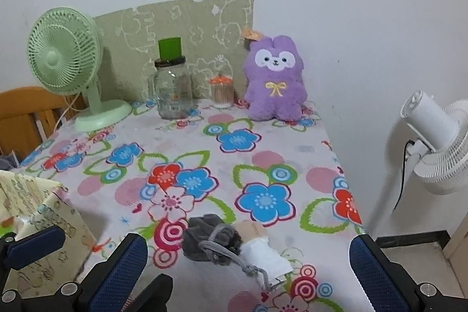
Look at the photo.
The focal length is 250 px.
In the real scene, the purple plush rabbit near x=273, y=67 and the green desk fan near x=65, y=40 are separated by 458 millimeters, point to point.
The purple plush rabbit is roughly 122 millimeters across.
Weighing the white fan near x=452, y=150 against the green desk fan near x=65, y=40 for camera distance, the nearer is the green desk fan.
